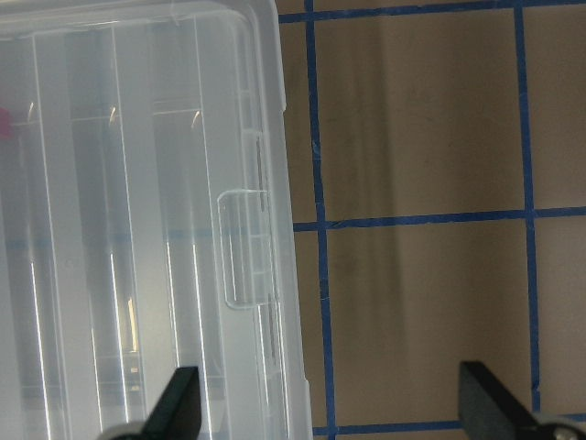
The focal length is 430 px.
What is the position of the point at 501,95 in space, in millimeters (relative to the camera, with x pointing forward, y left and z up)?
(476, -231, 139)

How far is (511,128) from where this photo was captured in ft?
1.56

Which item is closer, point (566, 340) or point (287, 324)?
point (287, 324)

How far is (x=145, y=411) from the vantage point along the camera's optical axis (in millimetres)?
413

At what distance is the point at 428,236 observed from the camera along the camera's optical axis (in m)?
0.48

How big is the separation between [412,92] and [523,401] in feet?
1.22

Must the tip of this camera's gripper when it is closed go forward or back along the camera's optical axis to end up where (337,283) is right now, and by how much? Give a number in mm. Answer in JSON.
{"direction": "forward", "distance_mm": 326}

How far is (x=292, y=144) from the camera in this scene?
484 millimetres

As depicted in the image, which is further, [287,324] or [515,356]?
[515,356]

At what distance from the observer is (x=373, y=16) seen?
477 millimetres

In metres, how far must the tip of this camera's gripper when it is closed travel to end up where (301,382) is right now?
0.17

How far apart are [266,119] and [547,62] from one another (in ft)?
1.18

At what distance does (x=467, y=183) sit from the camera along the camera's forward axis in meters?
0.48

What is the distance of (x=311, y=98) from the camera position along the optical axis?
482mm

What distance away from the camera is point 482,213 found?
48.0cm

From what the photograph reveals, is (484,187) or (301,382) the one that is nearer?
(301,382)

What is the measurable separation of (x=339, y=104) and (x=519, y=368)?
0.36 metres

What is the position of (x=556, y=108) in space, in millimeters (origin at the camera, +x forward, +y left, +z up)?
(475, -292, 125)

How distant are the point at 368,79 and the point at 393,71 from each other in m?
0.03

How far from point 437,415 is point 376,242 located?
0.21m

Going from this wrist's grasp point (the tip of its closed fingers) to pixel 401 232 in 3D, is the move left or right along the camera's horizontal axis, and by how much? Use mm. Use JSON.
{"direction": "right", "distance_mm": 109}

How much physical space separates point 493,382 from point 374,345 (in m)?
0.37

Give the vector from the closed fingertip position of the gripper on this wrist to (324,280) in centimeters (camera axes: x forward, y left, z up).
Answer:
(32.6, -2.2, -1.2)

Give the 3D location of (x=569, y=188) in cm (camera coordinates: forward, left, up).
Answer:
(47.7, -30.9, 3.6)

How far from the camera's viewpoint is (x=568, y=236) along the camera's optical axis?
47.8 cm
